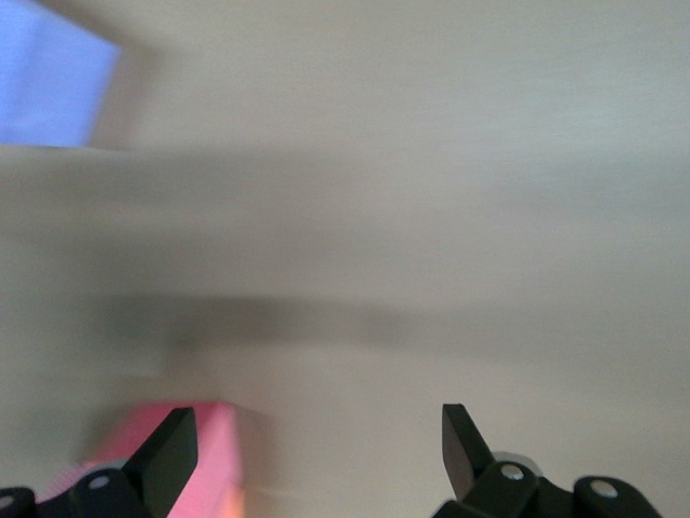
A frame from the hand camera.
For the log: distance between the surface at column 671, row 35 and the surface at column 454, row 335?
approx. 19.9 centimetres
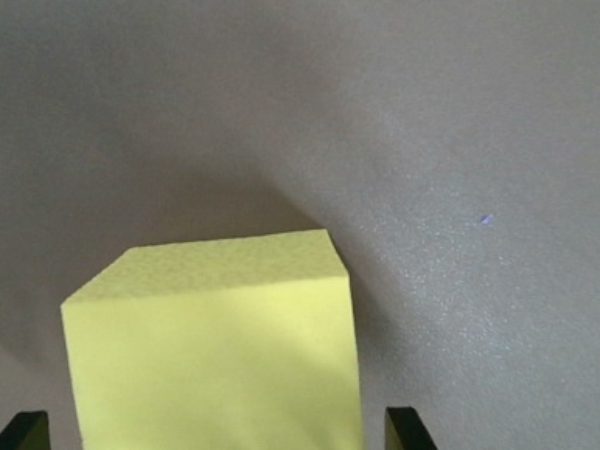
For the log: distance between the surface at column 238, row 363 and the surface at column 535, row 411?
approx. 11.3 centimetres
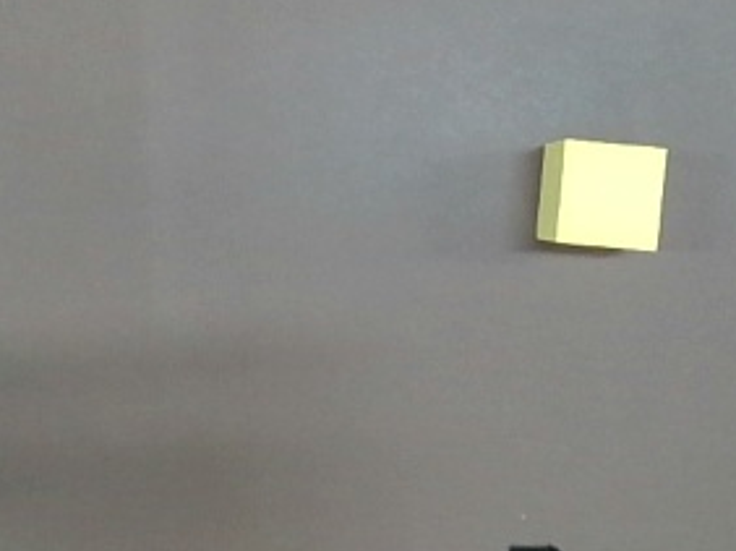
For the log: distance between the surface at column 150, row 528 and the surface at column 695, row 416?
approx. 36.7 centimetres
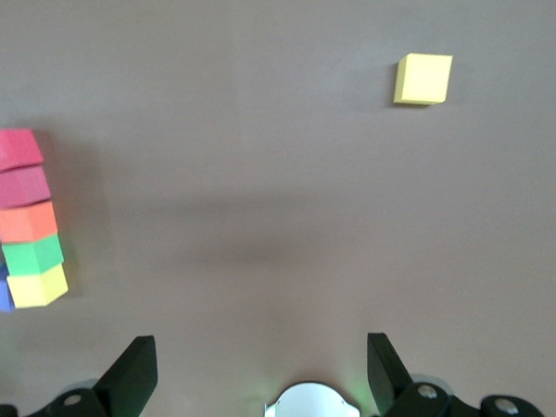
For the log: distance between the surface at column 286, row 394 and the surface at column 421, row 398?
approx. 67.1 centimetres
